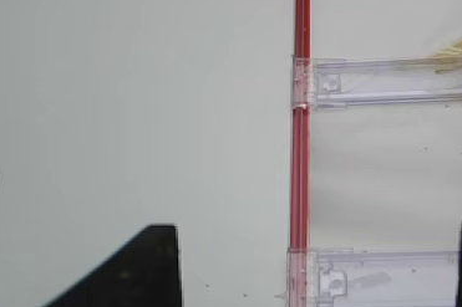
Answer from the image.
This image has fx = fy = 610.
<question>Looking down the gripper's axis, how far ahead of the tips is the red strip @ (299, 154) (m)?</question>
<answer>~0.243 meters</answer>
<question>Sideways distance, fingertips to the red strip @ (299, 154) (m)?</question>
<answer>left 0.008 meters</answer>
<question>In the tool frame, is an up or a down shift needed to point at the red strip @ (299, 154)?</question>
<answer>down</answer>
